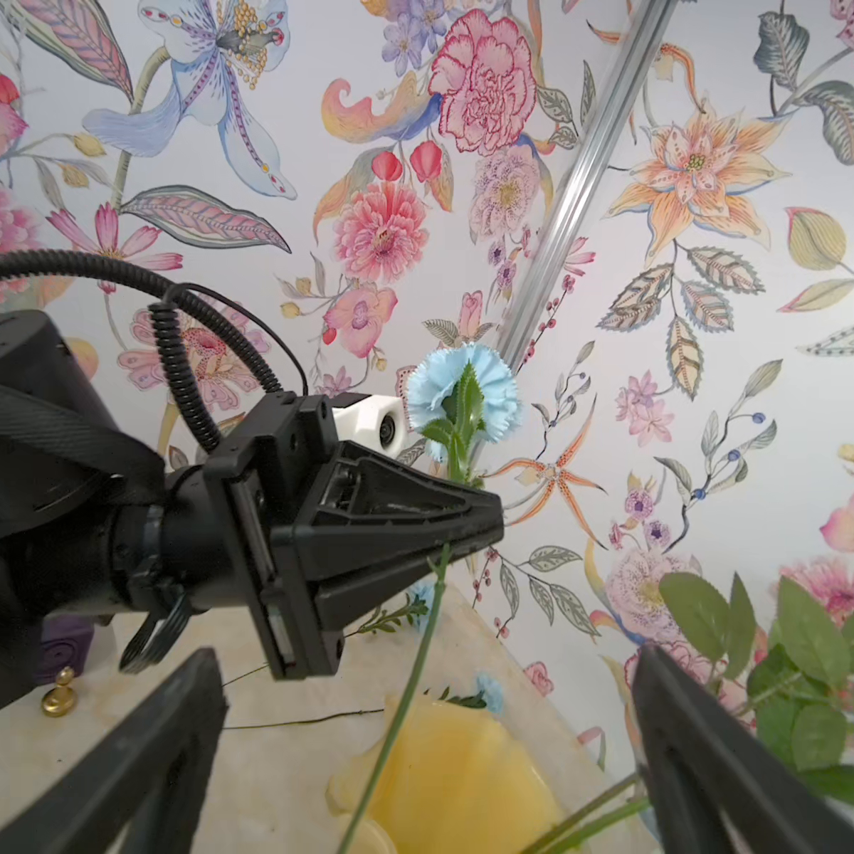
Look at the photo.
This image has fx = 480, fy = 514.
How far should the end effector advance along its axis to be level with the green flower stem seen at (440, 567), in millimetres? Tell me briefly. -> 76mm.
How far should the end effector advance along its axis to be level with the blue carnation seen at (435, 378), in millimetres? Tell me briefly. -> 194mm.
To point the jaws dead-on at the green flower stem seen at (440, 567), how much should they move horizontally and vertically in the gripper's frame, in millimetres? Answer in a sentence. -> Move the gripper 4mm right and 44mm down.
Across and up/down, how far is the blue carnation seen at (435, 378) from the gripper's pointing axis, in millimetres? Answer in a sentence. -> It's 3mm right and 21mm down.
